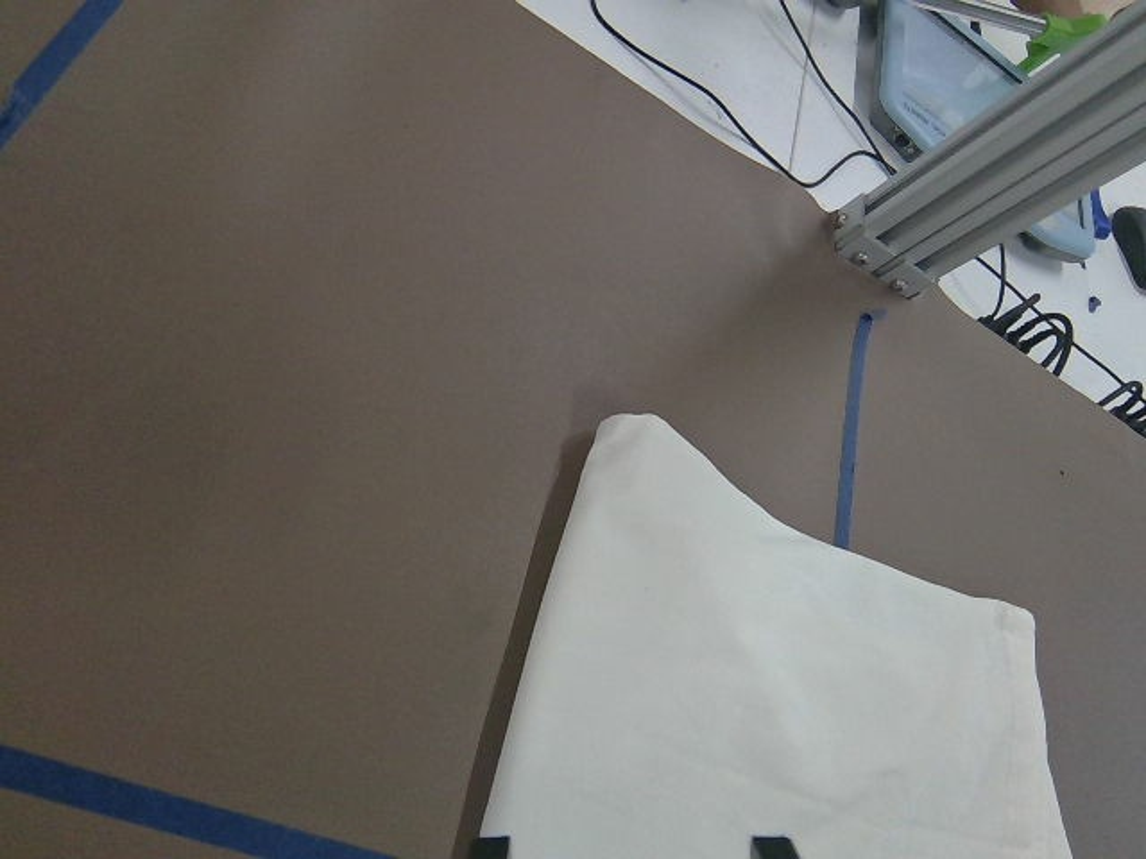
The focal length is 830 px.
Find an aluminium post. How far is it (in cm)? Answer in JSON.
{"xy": [1003, 144], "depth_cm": 41.2}
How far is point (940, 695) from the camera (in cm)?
42.2
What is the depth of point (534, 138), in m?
0.410
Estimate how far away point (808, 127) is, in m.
0.723
